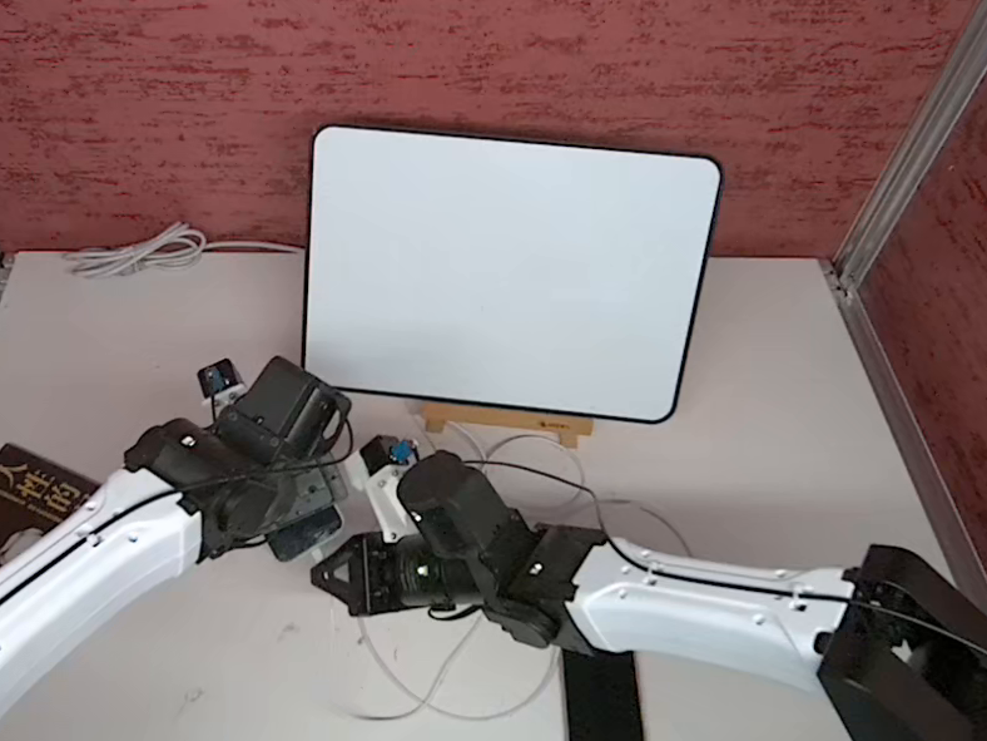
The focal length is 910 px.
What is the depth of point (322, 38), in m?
1.01
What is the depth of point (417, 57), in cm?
102.6
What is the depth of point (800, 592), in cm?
50.9
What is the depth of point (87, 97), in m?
1.07
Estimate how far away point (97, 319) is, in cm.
118.2
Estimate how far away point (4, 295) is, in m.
1.20
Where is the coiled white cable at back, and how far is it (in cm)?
(92, 262), 119.3 cm
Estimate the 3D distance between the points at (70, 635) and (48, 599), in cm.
2.5
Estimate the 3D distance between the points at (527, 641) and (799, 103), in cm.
76.9
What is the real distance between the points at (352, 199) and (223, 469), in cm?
45.1
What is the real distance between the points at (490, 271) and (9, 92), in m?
0.60
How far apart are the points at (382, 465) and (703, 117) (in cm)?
63.7
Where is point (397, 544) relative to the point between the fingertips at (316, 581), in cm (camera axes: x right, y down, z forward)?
7.2, -4.8, -6.9
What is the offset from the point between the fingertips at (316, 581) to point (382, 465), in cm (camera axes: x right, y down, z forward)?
6.0, -11.1, -5.3
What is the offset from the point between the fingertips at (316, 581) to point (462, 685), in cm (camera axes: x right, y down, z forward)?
13.8, 11.4, 5.3
